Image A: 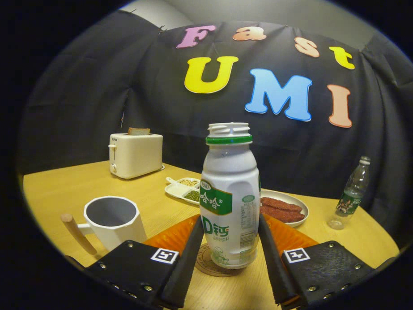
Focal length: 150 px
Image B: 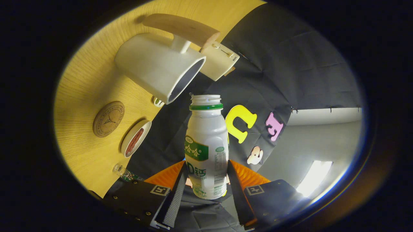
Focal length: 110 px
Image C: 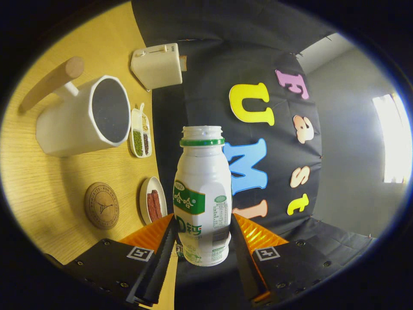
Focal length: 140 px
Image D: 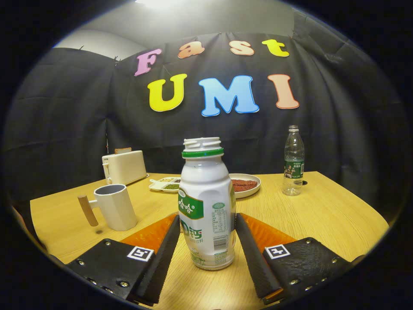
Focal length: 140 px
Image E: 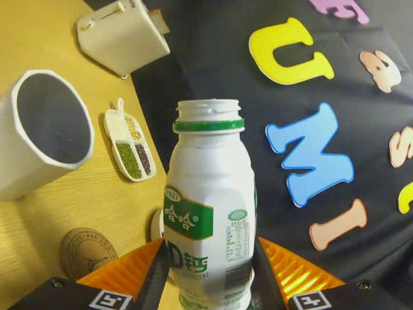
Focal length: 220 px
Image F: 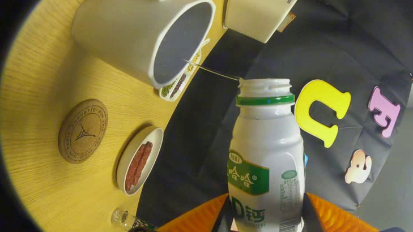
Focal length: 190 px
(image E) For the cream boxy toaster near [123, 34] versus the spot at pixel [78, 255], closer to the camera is the spot at pixel [78, 255].
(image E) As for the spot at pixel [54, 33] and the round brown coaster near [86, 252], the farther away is the spot at pixel [54, 33].
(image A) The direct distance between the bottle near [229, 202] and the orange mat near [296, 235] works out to 6 centimetres.
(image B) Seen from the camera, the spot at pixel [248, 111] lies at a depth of 100 centimetres.
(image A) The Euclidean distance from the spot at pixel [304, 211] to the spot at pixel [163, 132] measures 93 centimetres.
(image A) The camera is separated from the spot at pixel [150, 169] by 63 centimetres.
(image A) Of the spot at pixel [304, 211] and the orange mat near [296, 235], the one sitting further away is the spot at pixel [304, 211].
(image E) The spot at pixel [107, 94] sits 53 centimetres from the camera.
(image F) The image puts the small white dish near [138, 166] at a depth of 45 centimetres.
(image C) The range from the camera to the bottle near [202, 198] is 10 centimetres.
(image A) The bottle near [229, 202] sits 10 centimetres from the camera.
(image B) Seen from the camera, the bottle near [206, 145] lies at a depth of 10 centimetres.
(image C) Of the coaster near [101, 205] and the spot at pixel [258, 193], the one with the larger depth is the spot at pixel [258, 193].
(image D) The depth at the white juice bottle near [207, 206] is 11 centimetres.
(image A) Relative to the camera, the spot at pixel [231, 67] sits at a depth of 72 centimetres.
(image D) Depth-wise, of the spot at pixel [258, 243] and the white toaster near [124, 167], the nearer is the spot at pixel [258, 243].
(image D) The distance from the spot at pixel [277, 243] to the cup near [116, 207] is 28 centimetres.
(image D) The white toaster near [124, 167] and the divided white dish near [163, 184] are 26 centimetres apart.
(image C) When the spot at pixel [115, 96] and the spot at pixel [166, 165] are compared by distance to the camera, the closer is the spot at pixel [115, 96].
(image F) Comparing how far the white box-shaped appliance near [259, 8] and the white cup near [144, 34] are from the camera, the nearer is the white cup.
